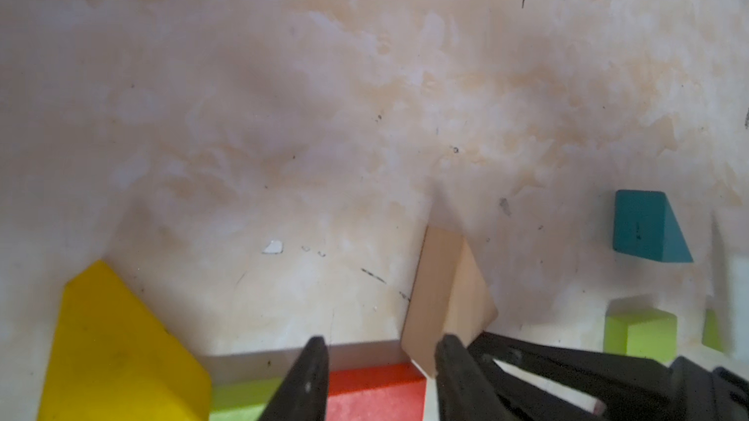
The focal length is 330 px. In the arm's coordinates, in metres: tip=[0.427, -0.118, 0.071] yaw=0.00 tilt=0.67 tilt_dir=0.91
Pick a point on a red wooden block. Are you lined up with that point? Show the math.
Red wooden block: pixel (377, 397)
Going straight down, the gripper lands at: (324, 295)
Offset right in the picture ~ 0.019 m
Offset up in the picture ~ -0.039 m
Picture right, in the arm's axes = (cos(yaw), sin(yaw)) = (cos(0.00), sin(0.00)) = (1.000, 0.000)
Picture up, in the arm's axes = (-sin(yaw), cos(yaw)) = (0.000, 1.000)
Move = offset right * picture right + offset up * picture up = 0.019 * (1.000, 0.000) + (-0.039) * (0.000, 1.000) = (0.019, -0.039) m
Goal = tip + move = (0.427, -0.118) + (0.019, -0.039) = (0.446, -0.157) m
Distance to move = sqrt(0.019**2 + (-0.039)**2) = 0.043 m
Lined up (within 0.02 m)? 0.043 >= 0.02, so no
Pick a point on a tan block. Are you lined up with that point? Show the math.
Tan block: pixel (452, 307)
Going straight down, the gripper lands at: (324, 295)
Offset right in the picture ~ 0.048 m
Offset up in the picture ~ -0.004 m
Picture right, in the arm's axes = (cos(yaw), sin(yaw)) = (cos(0.00), sin(0.00)) = (1.000, 0.000)
Picture up, in the arm's axes = (-sin(yaw), cos(yaw)) = (0.000, 1.000)
Move = offset right * picture right + offset up * picture up = 0.048 * (1.000, 0.000) + (-0.004) * (0.000, 1.000) = (0.048, -0.004) m
Goal = tip + move = (0.427, -0.118) + (0.048, -0.004) = (0.475, -0.122) m
Distance to move = sqrt(0.048**2 + (-0.004)**2) = 0.048 m
Lined up (within 0.02 m)? 0.048 >= 0.02, so no
